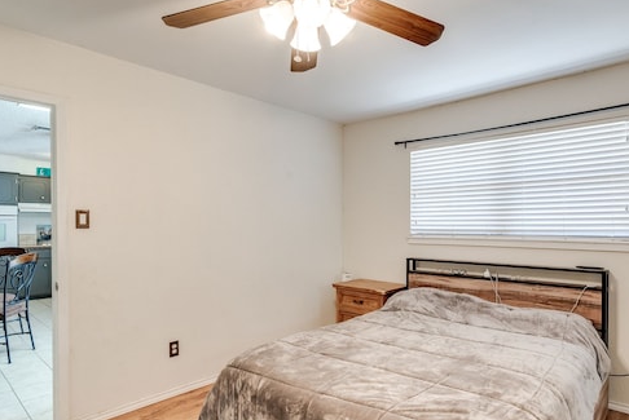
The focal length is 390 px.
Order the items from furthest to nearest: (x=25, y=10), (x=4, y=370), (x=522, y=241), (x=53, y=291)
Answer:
(x=4, y=370), (x=522, y=241), (x=53, y=291), (x=25, y=10)

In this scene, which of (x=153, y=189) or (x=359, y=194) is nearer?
(x=153, y=189)

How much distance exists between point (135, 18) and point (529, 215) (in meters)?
3.07

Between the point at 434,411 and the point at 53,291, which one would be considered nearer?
the point at 434,411

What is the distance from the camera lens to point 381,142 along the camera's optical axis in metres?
4.13

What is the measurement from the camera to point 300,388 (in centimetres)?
182

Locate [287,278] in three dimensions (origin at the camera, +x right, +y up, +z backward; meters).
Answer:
(-0.25, -0.67, -3.90)

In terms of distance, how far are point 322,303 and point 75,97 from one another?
287cm

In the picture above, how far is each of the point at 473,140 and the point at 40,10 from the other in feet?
10.4

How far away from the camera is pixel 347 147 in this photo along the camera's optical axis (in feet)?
14.5

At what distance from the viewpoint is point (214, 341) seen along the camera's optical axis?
3.36m

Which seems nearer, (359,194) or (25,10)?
(25,10)

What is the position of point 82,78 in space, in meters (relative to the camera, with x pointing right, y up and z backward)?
(-1.51, 0.87, -2.68)

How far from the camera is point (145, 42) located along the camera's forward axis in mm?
2524

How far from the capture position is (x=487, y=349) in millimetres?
2216

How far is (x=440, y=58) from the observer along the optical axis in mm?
2590

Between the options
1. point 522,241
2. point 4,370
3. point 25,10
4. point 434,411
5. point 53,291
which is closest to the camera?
point 434,411

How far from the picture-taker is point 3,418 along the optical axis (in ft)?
9.39

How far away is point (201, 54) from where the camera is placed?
267 centimetres

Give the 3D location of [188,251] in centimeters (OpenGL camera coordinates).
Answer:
(-98, -32, -319)

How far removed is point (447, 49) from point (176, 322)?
279cm

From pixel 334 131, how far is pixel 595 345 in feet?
10.2

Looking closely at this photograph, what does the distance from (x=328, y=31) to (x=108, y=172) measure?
192cm
